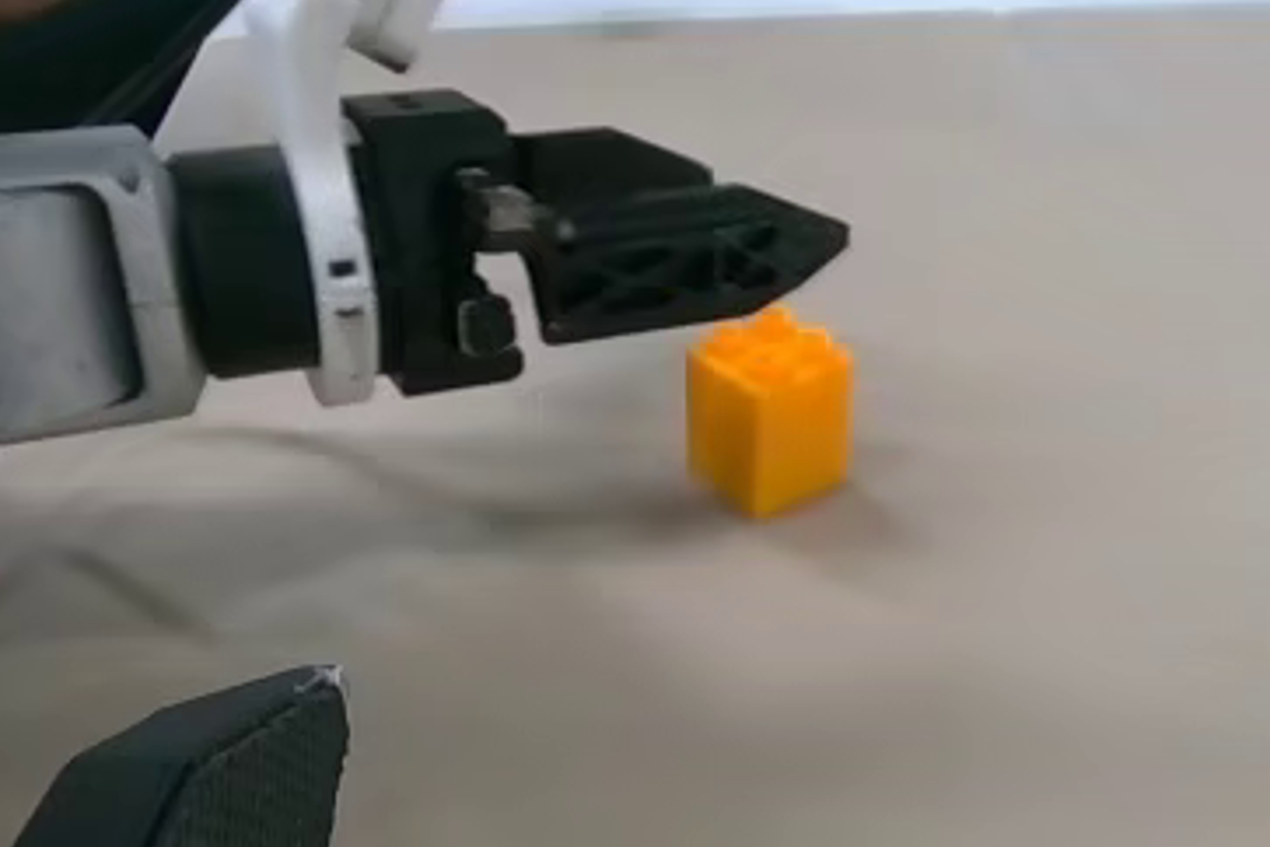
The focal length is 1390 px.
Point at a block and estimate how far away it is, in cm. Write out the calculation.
Pixel: (771, 376)
Edge pixels: (690, 413), (848, 413)
Size in pixels = 848 − 690 = 158 px
Physical size ≈ 3.9 cm
Distance = focal length × physical size ÷ size in pixels = 1390 × 3.9 ÷ 158 = 34.3 cm
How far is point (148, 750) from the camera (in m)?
0.078
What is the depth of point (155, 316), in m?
0.275
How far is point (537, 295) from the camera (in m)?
0.300
